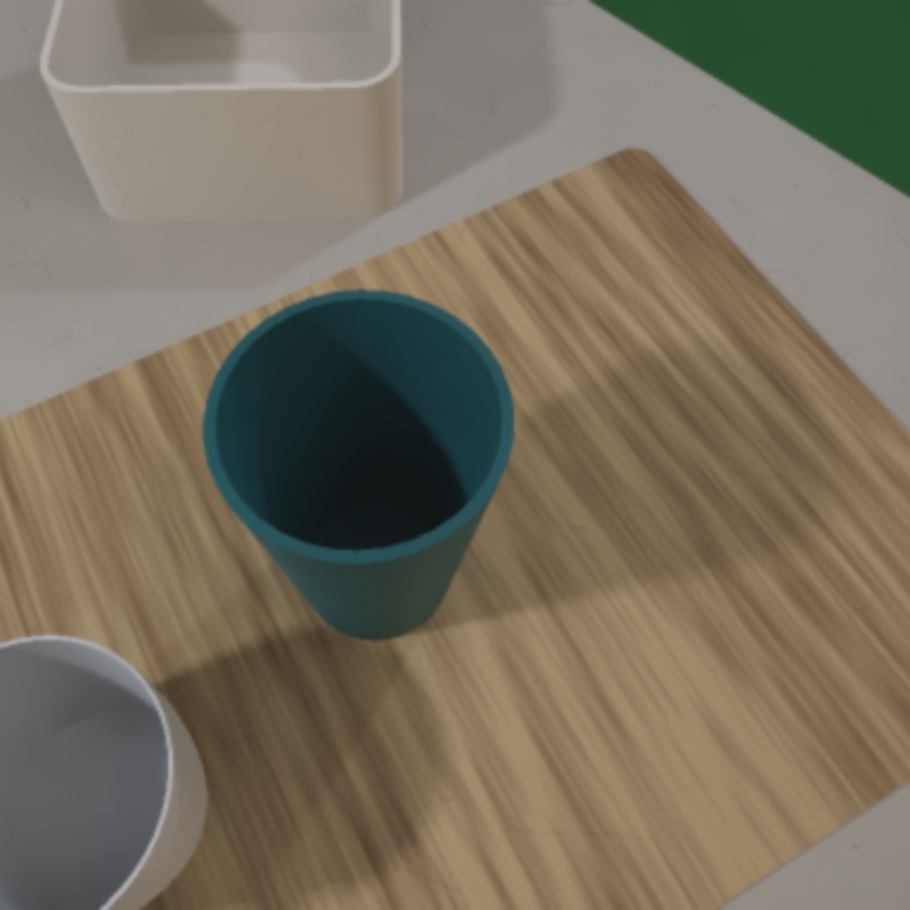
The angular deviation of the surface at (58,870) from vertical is 90°.
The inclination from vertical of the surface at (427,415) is 6°.
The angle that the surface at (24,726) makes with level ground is 82°.
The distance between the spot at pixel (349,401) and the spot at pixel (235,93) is 13.9 cm.
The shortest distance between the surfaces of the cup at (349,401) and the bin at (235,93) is 12.7 cm.
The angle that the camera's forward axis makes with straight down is 27°.
